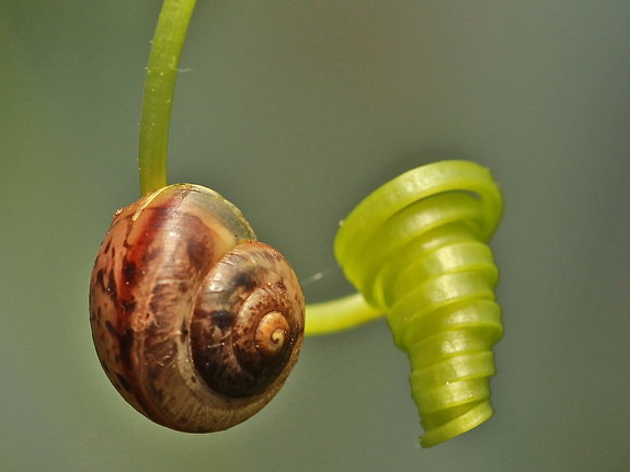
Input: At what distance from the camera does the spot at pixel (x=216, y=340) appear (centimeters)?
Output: 7.5
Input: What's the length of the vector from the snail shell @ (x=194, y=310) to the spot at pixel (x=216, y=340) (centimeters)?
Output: 0.2
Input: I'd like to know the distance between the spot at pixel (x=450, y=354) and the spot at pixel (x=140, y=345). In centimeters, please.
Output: 1.7
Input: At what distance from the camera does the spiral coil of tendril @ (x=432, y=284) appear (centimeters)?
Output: 7.9
